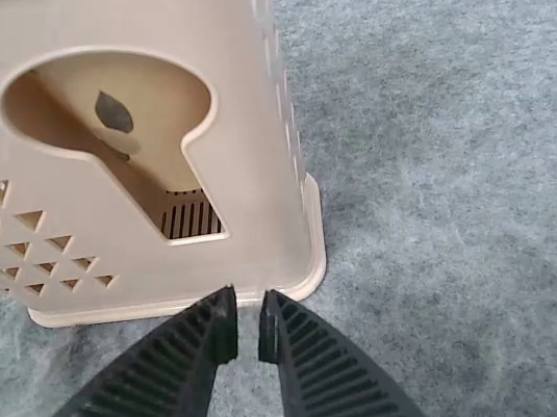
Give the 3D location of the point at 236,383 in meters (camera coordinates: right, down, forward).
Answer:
(-0.016, 0.067, 0.179)

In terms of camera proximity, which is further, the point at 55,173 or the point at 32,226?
the point at 32,226

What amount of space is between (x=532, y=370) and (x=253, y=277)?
104 mm

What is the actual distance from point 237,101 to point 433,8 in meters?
0.212

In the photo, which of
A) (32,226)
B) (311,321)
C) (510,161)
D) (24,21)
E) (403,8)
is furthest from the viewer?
(403,8)

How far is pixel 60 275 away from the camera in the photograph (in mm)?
179

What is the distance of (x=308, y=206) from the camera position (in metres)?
0.209

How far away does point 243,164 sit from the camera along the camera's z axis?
134 mm

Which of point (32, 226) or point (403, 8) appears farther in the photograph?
point (403, 8)

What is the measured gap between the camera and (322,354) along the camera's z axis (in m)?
0.104

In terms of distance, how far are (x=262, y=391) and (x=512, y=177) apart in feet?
0.452

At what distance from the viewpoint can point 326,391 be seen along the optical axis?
93 millimetres

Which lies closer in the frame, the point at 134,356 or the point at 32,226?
the point at 134,356

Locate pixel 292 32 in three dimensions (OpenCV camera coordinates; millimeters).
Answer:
(8, -110, 294)

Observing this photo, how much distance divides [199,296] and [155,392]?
11.2 cm

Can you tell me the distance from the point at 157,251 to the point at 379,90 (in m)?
0.149

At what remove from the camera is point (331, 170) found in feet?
0.743

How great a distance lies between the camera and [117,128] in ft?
0.440

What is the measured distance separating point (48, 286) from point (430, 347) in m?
0.149

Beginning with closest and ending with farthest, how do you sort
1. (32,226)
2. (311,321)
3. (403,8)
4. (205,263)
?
1. (311,321)
2. (32,226)
3. (205,263)
4. (403,8)

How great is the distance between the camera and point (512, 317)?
0.565ft

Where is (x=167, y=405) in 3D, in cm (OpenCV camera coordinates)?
(-2.0, 3.6, 8.5)

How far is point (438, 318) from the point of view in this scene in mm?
178
